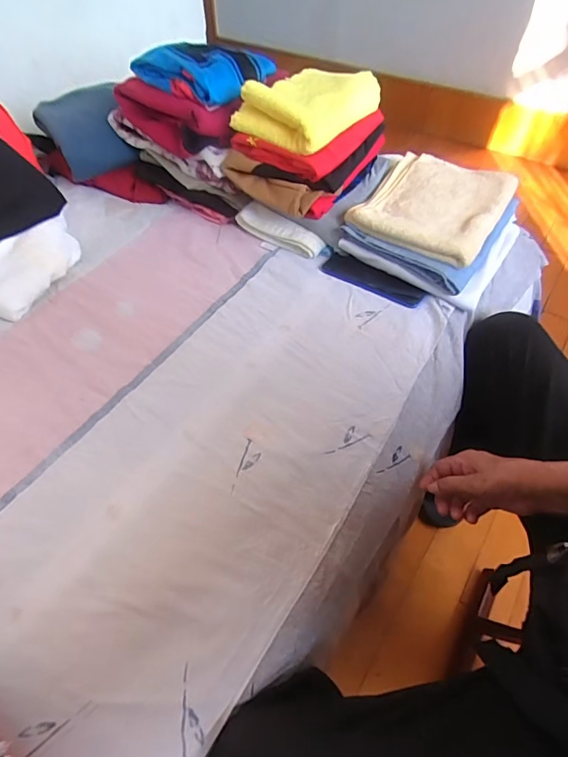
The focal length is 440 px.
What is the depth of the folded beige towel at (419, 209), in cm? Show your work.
Edge pixels: (350, 208), (478, 254)
Physical size ≈ 21.9 cm
Size in pixels = √((478 - 350)² + (254 - 208)²) = 136 px
Distance = focal length × physical size / size in pixels = 440 × 21.9 / 136 = 70.9 cm
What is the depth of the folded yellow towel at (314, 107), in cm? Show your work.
Edge pixels: (235, 113), (374, 112)
Physical size ≈ 21.6 cm
Size in pixels = √((374 - 235)² + (113 - 112)²) = 139 px
Distance = focal length × physical size / size in pixels = 440 × 21.6 / 139 = 68.4 cm
